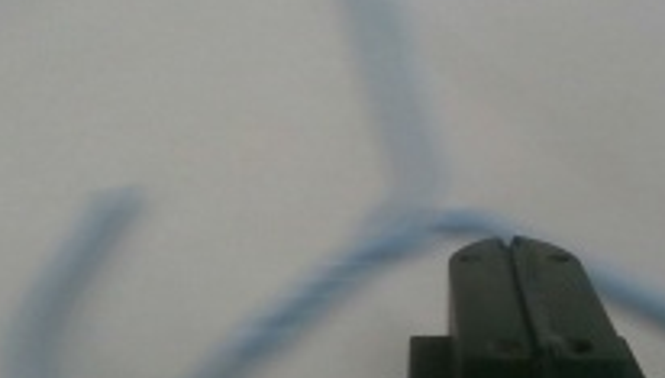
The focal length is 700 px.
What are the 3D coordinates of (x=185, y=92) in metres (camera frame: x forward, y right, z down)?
(0.198, -0.038, -0.025)

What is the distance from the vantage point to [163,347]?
16.8cm

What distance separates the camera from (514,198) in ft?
0.525

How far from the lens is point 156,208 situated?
0.185 meters

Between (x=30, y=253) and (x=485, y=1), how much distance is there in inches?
5.21

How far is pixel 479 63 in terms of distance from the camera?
0.178 m

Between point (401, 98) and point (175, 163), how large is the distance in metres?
0.060

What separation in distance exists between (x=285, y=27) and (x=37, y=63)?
7.2cm

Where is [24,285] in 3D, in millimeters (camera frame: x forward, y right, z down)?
(185, -75, 25)

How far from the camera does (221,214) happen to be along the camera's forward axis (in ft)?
0.586

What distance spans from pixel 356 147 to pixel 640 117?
69 mm

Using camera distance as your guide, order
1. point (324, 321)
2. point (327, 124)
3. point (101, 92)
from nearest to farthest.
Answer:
point (324, 321) → point (327, 124) → point (101, 92)

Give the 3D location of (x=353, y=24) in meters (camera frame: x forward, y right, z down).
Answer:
(0.193, 0.006, -0.043)

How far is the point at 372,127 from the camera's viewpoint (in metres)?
0.178

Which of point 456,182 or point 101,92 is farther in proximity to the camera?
point 101,92

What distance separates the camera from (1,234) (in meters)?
0.194

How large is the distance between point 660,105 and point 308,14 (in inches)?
3.75

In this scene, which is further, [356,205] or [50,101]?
[50,101]

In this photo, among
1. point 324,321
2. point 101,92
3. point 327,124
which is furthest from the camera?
point 101,92

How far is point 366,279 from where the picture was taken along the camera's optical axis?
0.161 m

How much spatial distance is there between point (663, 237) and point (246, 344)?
0.318ft

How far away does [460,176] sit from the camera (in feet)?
0.545

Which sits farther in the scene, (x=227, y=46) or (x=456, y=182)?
(x=227, y=46)
